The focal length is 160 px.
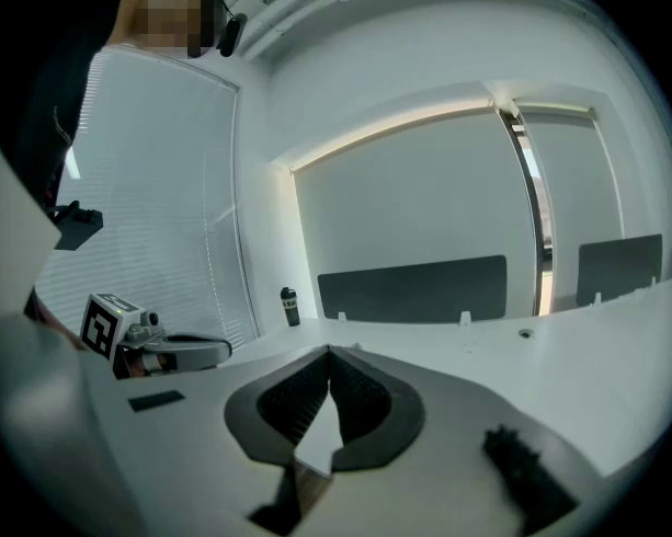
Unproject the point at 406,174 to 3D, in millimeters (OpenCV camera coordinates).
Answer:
(340, -449, 699)

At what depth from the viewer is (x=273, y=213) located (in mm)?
911

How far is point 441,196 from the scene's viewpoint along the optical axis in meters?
0.64

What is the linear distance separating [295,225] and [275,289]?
430 mm

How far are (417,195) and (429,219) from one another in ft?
0.42

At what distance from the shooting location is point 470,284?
0.50 meters

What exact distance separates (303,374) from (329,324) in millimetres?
749

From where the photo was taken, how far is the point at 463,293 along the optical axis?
1.710 feet

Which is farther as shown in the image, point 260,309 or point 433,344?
point 260,309

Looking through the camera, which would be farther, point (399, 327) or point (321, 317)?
point (321, 317)

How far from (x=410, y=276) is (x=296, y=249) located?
689 millimetres

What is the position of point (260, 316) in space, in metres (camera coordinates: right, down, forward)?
(-0.386, 0.247, 0.790)

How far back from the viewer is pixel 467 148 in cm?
53.4

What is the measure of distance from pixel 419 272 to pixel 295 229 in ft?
2.51

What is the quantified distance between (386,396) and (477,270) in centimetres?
64.0

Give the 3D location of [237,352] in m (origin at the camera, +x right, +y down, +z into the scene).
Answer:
(-0.427, 0.369, 0.618)

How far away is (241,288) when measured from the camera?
2.415ft

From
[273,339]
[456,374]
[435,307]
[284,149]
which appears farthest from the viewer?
[284,149]

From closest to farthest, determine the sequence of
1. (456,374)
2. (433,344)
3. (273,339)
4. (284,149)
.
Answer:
(456,374) < (433,344) < (273,339) < (284,149)

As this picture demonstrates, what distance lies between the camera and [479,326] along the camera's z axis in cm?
48.5

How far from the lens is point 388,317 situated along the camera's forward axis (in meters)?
0.68

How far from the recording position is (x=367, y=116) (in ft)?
2.14

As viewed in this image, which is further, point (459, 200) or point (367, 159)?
point (367, 159)
